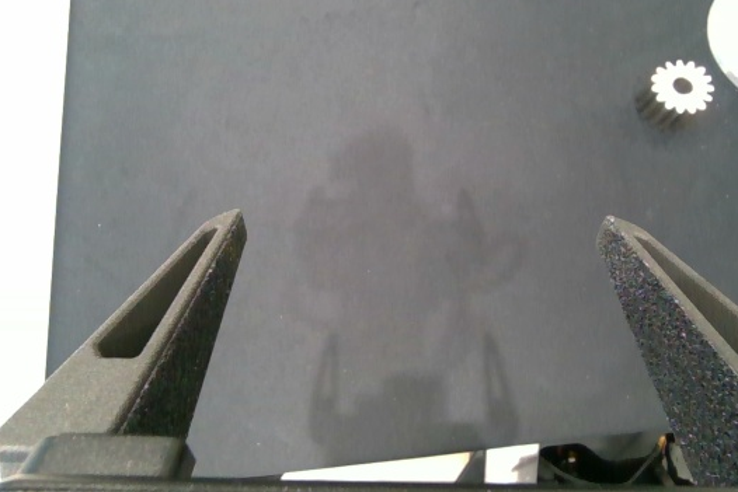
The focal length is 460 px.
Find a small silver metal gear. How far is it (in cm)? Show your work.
Position in the image: (675, 96)
Endpoints: (652, 77), (699, 110)
Apparent size = sqrt((699 - 652)^2 + (110 - 77)^2) = 57 px
True size ≈ 4.0 cm
Depth = focal length * true size / apparent size = 460 * 4.0 / 57 = 32.3 cm
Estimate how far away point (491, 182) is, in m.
0.342
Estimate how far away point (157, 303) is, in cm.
9.1
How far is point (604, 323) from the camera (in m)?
0.315
